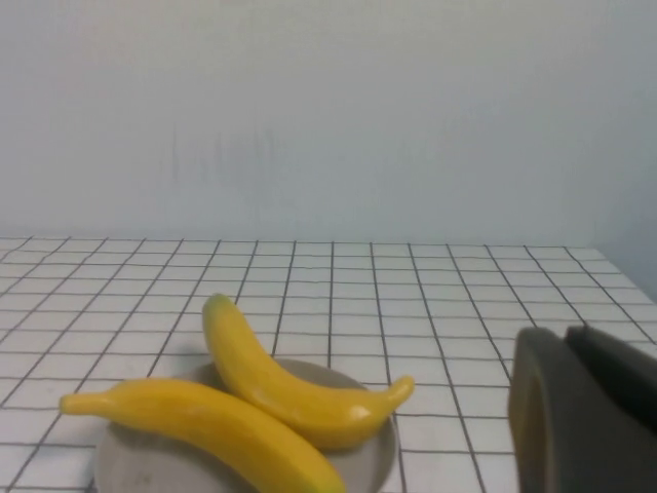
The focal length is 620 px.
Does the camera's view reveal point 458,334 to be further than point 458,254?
No

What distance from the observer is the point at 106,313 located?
0.606 meters

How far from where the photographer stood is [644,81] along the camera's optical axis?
27.38 inches

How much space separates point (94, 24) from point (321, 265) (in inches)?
14.11

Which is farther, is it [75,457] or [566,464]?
[75,457]

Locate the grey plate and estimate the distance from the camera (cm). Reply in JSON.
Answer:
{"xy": [133, 456], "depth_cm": 40.8}

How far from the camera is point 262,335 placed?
57.0 centimetres

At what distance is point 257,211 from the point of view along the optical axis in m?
0.769

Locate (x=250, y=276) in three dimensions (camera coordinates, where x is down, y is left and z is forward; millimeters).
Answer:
(19, 84, 695)

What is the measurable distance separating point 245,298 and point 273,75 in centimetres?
25.1

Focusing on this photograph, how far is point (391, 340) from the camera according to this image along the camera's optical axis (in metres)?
0.562

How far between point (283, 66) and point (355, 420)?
0.436 meters

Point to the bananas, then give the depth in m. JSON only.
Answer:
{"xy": [298, 389], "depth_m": 0.412}

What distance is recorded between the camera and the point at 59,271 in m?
0.695

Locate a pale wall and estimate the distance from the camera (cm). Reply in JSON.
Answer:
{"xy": [330, 123], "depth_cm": 71.8}

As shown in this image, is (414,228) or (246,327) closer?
(246,327)

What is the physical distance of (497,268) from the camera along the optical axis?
725 mm

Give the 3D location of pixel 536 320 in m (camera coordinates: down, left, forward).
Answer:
(0.059, -0.201, 0.599)

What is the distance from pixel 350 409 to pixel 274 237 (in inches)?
16.32

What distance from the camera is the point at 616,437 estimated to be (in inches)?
3.11
